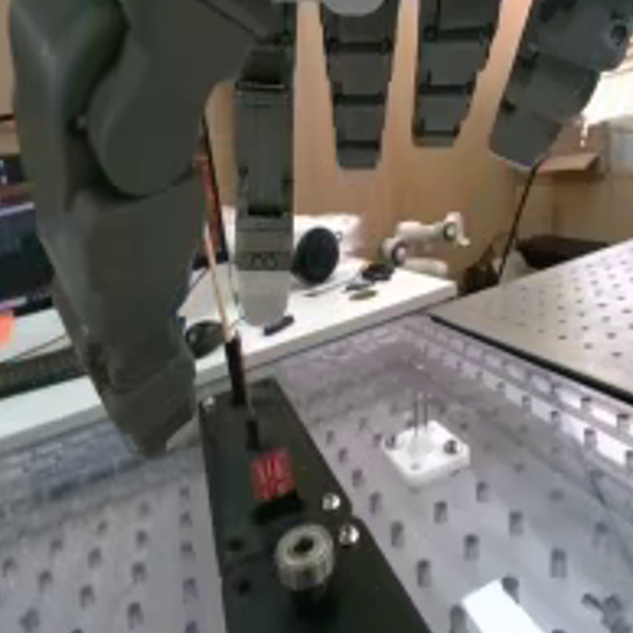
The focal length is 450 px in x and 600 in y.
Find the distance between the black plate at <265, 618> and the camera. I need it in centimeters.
~17.5 centimeters.
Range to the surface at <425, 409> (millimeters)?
~309 millimeters.
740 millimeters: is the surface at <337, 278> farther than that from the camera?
Yes.
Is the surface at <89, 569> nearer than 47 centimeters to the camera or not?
Yes.
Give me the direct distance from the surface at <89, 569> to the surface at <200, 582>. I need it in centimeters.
~6.9 centimeters.
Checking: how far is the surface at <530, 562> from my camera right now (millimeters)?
~180 millimeters.
